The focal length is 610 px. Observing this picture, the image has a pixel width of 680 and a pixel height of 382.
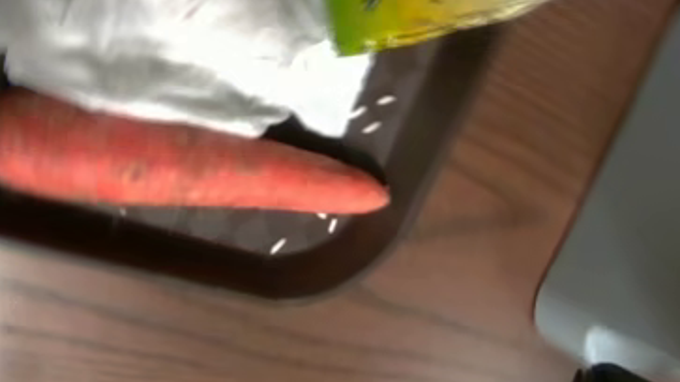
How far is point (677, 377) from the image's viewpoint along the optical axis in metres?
0.260

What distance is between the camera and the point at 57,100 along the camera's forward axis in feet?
0.530

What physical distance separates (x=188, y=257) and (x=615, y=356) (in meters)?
0.201

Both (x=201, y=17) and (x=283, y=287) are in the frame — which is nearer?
(x=201, y=17)

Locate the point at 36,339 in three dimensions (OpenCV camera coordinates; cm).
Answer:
(-10.1, 5.0, 19.4)

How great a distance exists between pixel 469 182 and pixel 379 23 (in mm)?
99

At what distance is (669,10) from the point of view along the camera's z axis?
0.285 meters

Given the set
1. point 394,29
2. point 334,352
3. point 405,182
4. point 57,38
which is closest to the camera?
point 57,38

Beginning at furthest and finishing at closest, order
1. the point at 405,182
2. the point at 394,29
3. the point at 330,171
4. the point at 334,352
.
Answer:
the point at 334,352, the point at 405,182, the point at 330,171, the point at 394,29

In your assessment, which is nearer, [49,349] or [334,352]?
[49,349]

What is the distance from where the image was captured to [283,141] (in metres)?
0.210

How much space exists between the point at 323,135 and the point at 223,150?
4.5cm

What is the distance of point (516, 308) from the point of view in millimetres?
308

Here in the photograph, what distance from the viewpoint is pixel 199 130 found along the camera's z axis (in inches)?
7.12

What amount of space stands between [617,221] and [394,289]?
0.356 ft

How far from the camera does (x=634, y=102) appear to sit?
0.293 metres

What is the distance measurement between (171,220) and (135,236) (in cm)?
1.3

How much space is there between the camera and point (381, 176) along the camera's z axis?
0.236 metres

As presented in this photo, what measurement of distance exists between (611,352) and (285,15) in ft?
0.709

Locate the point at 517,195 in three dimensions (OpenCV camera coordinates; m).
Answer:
(0.078, 0.002, 0.280)

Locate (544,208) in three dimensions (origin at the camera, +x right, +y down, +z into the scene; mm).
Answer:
(93, 8, 292)

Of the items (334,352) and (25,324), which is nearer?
(25,324)

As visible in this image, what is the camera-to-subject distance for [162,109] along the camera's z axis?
0.170 metres
